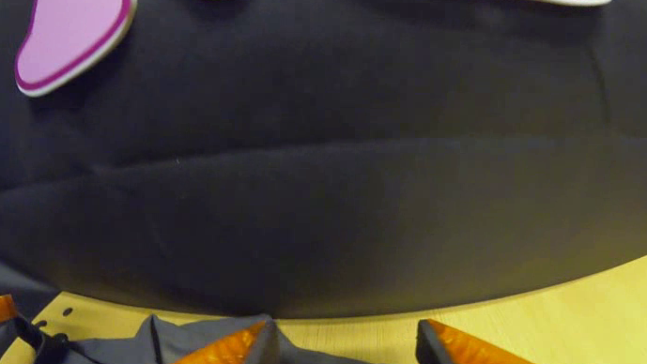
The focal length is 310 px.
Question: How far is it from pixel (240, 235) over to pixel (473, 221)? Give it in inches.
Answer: It's about 6.3 inches.

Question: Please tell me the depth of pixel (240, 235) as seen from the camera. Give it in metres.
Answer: Roughly 0.203 metres from the viewpoint.

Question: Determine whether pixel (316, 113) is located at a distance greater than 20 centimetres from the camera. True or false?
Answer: False.

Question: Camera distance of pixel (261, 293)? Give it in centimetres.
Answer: About 25.5 centimetres from the camera.

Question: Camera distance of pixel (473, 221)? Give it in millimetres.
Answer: 186 millimetres.

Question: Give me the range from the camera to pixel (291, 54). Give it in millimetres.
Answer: Estimated at 127 millimetres.

